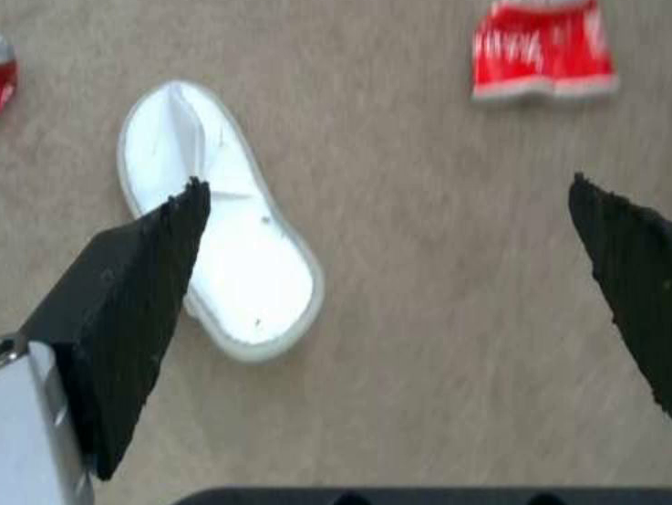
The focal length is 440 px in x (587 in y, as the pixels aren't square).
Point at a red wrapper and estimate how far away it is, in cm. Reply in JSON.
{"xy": [543, 43], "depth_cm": 46.8}
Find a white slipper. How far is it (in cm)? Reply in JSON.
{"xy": [229, 235], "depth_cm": 34.6}
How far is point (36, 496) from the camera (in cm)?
5.5
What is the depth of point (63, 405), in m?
0.071
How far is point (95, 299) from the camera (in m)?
0.079
